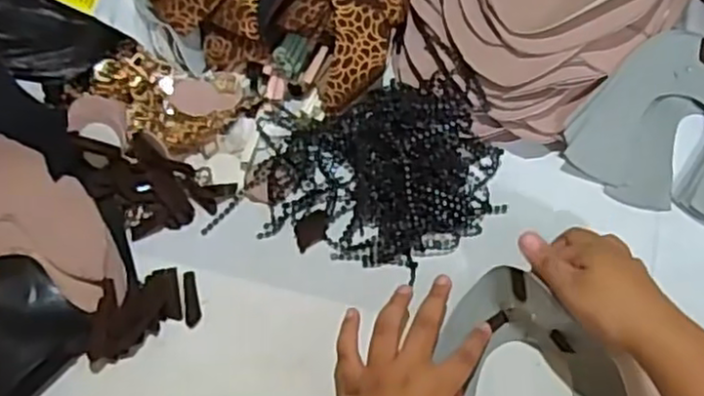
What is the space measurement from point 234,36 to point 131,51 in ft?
0.267

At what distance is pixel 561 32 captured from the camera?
50.9 cm

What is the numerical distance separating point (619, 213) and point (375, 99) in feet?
0.720

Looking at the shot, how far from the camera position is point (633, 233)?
502 millimetres

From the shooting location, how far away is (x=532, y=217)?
51.8 centimetres

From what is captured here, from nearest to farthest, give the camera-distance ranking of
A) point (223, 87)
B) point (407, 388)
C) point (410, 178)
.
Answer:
point (407, 388)
point (410, 178)
point (223, 87)

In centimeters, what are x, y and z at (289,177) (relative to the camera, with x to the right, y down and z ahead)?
(-4.5, -1.7, 55.3)

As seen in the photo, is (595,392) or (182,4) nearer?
(595,392)

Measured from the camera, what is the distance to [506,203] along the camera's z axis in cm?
52.4

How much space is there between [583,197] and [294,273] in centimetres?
23.2

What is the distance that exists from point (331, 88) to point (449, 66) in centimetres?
9.7

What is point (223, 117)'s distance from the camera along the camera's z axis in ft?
1.854

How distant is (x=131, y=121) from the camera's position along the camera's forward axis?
1.817 ft

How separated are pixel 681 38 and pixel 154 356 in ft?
1.609

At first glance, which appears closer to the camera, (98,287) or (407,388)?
(407,388)

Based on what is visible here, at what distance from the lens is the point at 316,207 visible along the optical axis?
541mm

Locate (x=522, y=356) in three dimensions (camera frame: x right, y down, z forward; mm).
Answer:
(124, 114, 477)

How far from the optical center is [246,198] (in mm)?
550

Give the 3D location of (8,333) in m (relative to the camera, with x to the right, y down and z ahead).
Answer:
(-0.223, 0.090, 0.504)

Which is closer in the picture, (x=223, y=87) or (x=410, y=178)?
(x=410, y=178)

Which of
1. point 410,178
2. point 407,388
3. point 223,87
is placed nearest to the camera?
point 407,388

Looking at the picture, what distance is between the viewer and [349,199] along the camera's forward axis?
0.539m

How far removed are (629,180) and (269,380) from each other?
1.029ft
